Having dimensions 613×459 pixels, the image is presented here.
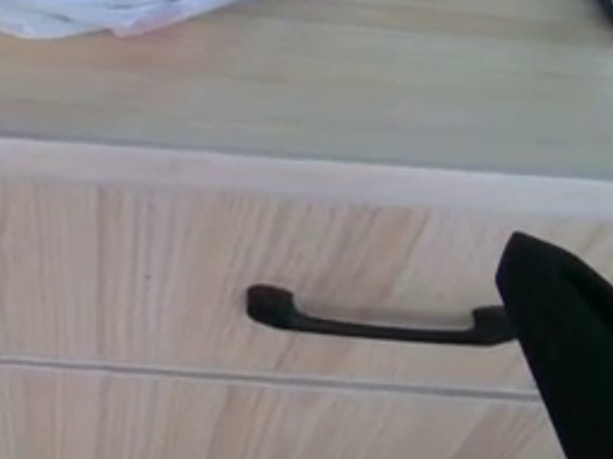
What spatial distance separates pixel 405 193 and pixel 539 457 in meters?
0.249

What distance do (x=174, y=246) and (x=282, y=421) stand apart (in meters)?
0.154

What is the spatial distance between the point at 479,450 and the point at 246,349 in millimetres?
176

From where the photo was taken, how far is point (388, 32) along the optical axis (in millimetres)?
384

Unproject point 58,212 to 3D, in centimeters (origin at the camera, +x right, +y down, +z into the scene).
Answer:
(-9.6, -0.7, 29.9)

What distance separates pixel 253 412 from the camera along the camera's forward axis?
42.3 centimetres

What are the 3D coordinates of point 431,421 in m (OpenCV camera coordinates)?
(0.066, 0.106, 0.447)

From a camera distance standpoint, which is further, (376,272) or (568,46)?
(568,46)

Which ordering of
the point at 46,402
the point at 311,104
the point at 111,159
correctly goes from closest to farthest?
1. the point at 111,159
2. the point at 311,104
3. the point at 46,402

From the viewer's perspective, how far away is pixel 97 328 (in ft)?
1.166

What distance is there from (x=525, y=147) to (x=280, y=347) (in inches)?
5.43

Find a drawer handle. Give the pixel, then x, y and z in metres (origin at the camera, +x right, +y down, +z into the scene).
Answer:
[383,335], at (0.032, 0.047, 0.360)

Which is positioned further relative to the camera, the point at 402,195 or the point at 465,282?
the point at 465,282

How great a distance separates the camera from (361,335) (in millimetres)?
358

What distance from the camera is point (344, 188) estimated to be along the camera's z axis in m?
0.310

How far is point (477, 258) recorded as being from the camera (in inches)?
13.73

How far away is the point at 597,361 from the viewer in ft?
0.361

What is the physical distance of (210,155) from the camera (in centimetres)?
29.5
